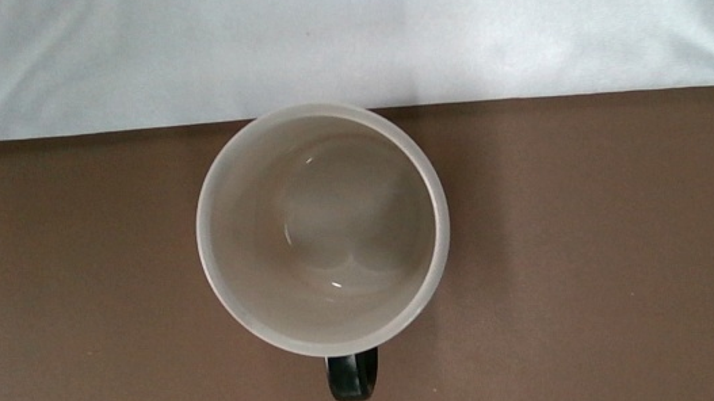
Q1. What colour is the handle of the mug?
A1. Black

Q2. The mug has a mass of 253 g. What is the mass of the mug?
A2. 253 g

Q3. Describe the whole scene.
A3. An empty mug is seen from above, with its pale inside facing the camera and its dark handle pointing toward the bottom of the photo. It sits on a plain brown surface, and a whitish, slightly wrinkled area runs along the top.

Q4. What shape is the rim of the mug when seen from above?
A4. Round

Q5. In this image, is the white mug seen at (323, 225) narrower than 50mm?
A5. no

